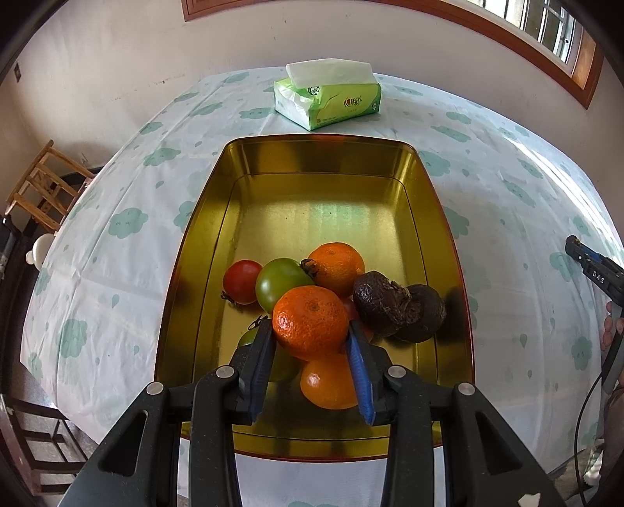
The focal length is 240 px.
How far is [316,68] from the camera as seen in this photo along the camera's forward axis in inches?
9.03

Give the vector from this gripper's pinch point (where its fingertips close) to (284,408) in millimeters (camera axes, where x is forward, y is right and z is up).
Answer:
(7, -17, -59)

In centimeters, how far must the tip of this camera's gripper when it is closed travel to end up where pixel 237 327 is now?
6.3

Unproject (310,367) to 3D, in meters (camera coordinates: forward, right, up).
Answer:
(0.123, 0.000, -0.056)

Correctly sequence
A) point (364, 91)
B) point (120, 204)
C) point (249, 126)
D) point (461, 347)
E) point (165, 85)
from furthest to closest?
point (165, 85) > point (249, 126) > point (364, 91) > point (120, 204) > point (461, 347)

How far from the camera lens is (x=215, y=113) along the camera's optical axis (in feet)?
1.077

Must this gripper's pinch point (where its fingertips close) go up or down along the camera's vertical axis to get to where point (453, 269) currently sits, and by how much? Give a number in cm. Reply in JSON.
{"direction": "up", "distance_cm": 3.2}

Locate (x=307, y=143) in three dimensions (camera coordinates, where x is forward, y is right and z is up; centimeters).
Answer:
(20.0, -0.3, 11.1)

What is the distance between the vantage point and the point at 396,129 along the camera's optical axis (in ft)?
0.943

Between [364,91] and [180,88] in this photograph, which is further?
[180,88]

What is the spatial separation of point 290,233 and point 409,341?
12.6cm

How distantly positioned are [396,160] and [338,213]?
0.081 metres

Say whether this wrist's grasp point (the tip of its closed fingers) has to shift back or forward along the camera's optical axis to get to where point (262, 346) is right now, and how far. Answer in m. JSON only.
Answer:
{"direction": "back", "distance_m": 0.038}

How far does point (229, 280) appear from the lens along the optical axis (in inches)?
6.06

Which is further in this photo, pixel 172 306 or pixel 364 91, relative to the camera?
pixel 364 91

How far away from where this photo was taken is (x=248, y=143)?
7.76 inches

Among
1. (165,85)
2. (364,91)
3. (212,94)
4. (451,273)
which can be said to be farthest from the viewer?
(165,85)

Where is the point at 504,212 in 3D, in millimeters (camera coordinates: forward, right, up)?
(219, 238, 64)

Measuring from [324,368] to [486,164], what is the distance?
353 millimetres

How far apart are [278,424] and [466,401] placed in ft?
0.394

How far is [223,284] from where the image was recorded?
0.157 metres

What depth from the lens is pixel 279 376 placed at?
13.2 cm

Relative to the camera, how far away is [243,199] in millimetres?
221

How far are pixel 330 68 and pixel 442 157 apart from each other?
0.188 meters

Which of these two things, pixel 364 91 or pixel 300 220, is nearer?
pixel 300 220

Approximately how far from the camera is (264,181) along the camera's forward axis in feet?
0.756

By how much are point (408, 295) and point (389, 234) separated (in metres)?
0.086
